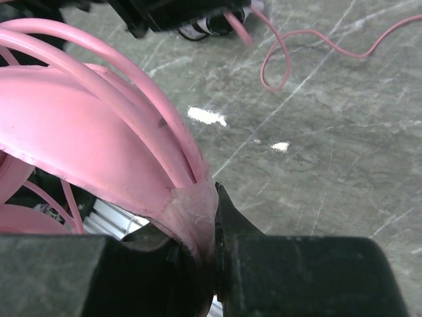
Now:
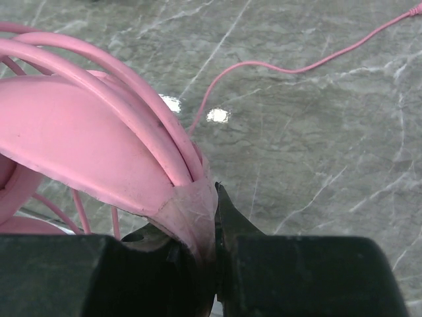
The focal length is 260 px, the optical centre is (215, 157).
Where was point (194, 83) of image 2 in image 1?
[274, 116]
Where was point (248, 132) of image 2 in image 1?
[317, 163]
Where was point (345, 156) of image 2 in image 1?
[412, 199]
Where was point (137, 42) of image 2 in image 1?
[230, 77]
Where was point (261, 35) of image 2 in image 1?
[339, 81]
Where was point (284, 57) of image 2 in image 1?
[359, 101]
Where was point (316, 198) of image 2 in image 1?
[377, 234]
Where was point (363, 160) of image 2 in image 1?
out of view
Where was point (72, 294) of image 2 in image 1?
on the gripper
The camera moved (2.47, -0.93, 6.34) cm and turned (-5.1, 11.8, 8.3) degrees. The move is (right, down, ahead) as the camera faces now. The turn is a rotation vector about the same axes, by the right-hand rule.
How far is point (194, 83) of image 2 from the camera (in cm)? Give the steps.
In image 1: (274, 116)
Lens distortion: small
With the camera's turn undone = (274, 116) rotated by (5.1, -11.8, -8.3) degrees = (212, 89)
Disparity in x = 212 - 194 = 18 px
Pixels from centre = 212 - 215 = -3 px
Depth = (focal length * move right - pixels from centre * move ahead) / disparity = (260 * 2.47 - (-3) * 6.34) / 18 = (642.2 - (-19.02)) / 18 = 661.22 / 18 = 36.7 cm
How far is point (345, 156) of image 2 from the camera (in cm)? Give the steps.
In image 1: (412, 199)
Lens distortion: small
With the camera's turn undone = (412, 199) rotated by (5.1, -11.8, -8.3) degrees = (339, 150)
Disparity in x = 339 - 345 = -6 px, too small to triangulate
Estimated depth: about 33.1 cm
